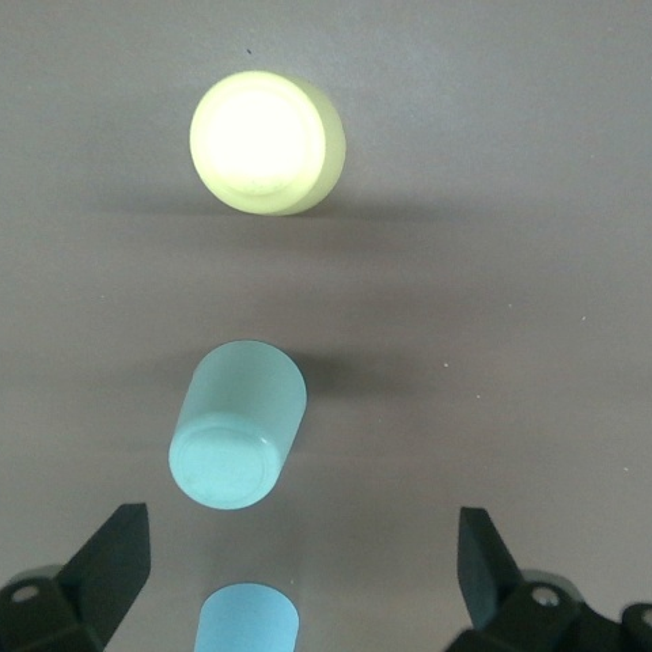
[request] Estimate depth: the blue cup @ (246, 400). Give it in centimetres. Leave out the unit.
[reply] 27.4
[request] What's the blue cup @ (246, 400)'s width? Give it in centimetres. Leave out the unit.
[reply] 6.2
